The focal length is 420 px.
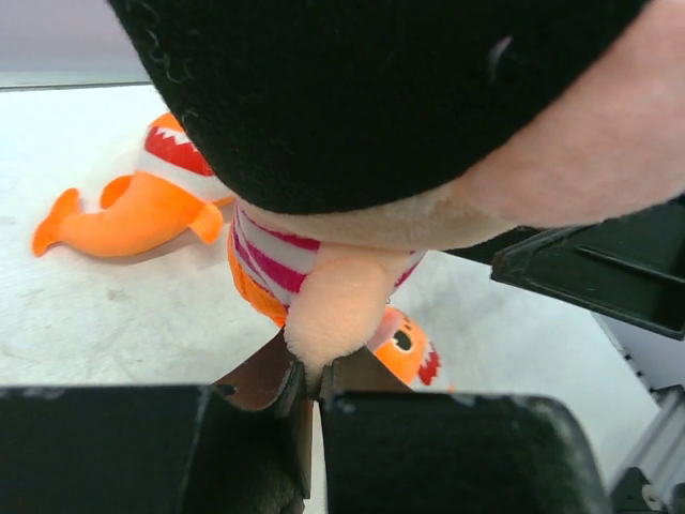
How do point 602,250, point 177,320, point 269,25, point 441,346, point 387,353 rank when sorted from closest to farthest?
point 269,25
point 602,250
point 387,353
point 177,320
point 441,346

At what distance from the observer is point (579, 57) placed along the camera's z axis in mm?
49

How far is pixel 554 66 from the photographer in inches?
1.97

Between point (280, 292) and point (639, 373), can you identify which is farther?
point (639, 373)

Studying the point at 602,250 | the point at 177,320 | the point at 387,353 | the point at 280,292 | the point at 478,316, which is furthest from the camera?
the point at 478,316

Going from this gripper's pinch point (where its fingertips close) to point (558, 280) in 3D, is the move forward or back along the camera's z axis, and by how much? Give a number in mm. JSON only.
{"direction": "forward", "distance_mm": 33}

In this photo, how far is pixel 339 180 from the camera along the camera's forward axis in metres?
0.071

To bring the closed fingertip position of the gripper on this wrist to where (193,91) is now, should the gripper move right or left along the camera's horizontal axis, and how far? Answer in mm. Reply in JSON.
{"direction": "left", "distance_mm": 18}

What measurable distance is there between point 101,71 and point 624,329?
0.860 m

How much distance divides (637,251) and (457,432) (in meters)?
0.192

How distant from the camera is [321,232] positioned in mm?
90

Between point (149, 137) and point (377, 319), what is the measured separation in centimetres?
38.4

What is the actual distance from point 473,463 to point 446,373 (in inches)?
19.60

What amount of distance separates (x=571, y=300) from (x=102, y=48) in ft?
1.858

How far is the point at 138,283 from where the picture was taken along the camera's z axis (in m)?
0.402

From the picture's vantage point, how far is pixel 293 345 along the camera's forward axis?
98mm

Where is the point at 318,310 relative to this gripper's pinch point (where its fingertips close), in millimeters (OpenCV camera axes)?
(0, -6, -52)

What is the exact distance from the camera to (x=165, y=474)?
1.18 inches

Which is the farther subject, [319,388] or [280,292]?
[280,292]

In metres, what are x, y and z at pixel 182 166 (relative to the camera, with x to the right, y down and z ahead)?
(-0.146, -0.088, 0.389)

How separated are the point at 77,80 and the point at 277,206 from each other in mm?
537

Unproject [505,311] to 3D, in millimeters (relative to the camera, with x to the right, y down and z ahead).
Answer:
(233, 69, 591)

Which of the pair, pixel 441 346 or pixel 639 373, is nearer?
pixel 441 346

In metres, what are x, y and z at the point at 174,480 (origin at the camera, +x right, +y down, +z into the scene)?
(-0.012, 0.016, 0.030)

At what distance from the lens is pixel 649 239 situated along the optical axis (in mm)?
180

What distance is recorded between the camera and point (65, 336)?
1.170 feet

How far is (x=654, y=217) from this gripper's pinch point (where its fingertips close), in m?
0.148
